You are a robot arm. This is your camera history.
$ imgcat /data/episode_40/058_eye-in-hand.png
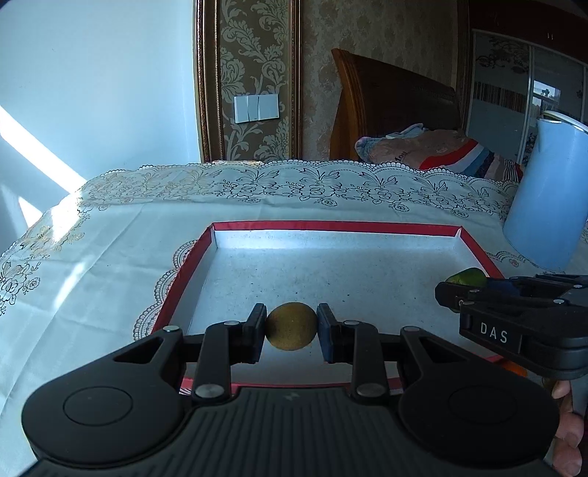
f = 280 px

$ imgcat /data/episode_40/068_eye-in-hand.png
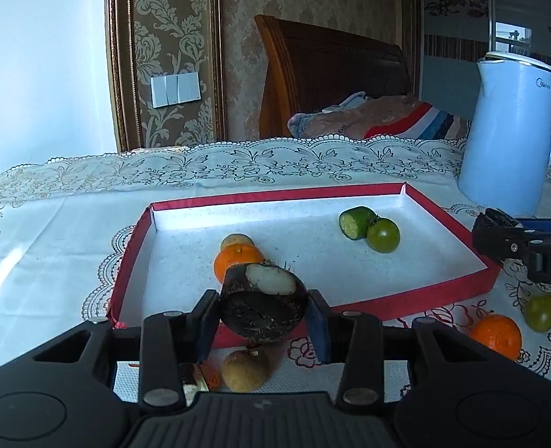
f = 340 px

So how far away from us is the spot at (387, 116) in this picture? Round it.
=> 1.42 metres
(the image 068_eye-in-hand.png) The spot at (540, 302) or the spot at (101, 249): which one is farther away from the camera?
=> The spot at (101, 249)
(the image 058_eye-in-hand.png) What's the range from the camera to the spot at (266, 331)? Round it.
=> 0.13 metres
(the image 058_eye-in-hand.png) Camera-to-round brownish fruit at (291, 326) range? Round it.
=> 0.13 metres
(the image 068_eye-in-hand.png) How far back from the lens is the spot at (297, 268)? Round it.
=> 0.31 metres
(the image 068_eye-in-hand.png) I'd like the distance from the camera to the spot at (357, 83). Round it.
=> 1.68 metres
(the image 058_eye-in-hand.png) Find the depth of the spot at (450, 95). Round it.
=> 1.85 metres
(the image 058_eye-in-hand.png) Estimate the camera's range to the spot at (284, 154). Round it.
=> 1.00 metres
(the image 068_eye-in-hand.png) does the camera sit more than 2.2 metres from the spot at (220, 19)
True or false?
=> False
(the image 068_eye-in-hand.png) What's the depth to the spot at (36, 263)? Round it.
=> 0.29 metres
